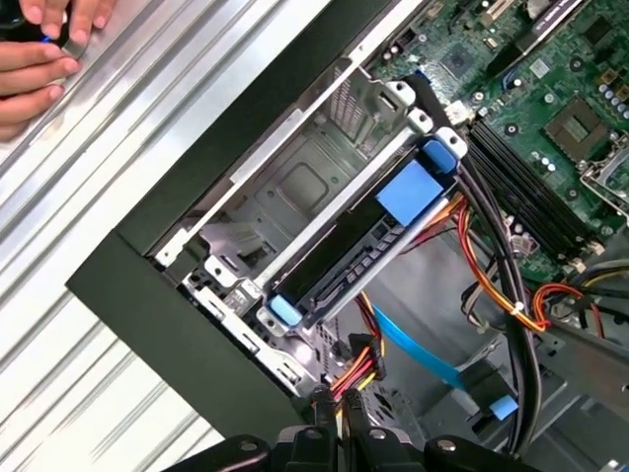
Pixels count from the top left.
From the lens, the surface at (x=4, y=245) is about 35 centimeters away.
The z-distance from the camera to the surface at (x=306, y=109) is 18 centimeters.
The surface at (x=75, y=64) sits 33 centimeters from the camera.
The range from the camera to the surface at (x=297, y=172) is 34 centimeters.
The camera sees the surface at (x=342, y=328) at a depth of 35 centimeters.
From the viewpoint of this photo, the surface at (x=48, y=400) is 36 centimeters away.
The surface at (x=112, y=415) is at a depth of 36 centimeters.
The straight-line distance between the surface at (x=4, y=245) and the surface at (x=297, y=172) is 27 centimeters.
